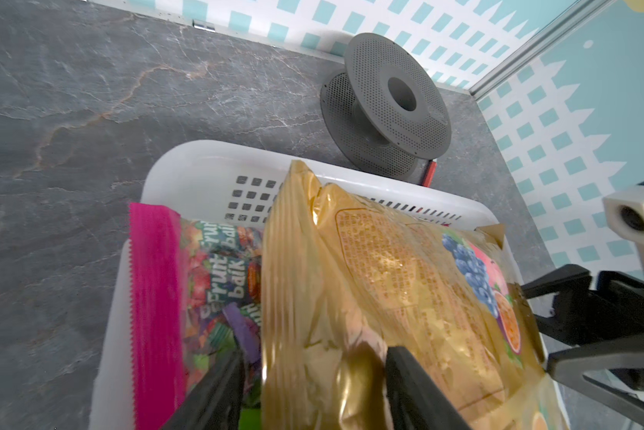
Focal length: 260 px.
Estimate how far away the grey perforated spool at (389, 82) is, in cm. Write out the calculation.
Physical size ≈ 19.5 cm
Endpoints: (358, 34), (437, 157)
Size in pixels = √((437 − 358)² + (157 − 34)²) = 146 px
Depth = focal length × physical size ÷ size in pixels = 260 × 19.5 ÷ 146 = 34.7 cm
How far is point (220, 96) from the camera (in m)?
0.302
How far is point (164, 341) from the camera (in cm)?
10.8
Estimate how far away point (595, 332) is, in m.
0.228
